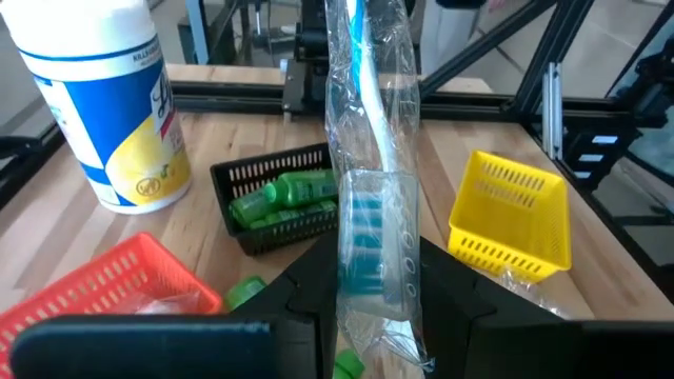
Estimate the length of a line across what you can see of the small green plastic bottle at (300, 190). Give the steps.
Physical size ≈ 3.8 cm
Edge pixels: (298, 172), (303, 204)
Size in pixels = √((303 - 298)² + (204 - 172)²) = 32 px
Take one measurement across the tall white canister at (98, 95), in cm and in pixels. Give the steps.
Physical size ≈ 10.6 cm
Edge pixels: (55, 115), (165, 67)
Size in pixels = √((165 - 55)² + (115 - 67)²) = 120 px
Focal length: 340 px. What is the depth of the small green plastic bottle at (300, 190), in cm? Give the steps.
Distance from the camera = focal length × physical size / size in pixels = 340 × 3.8 / 32 = 40.4 cm
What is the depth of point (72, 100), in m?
0.294
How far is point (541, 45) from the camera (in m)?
0.544
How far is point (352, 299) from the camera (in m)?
0.086
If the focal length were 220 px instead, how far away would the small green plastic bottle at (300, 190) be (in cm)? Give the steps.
Distance from the camera = focal length × physical size / size in pixels = 220 × 3.8 / 32 = 26.1 cm
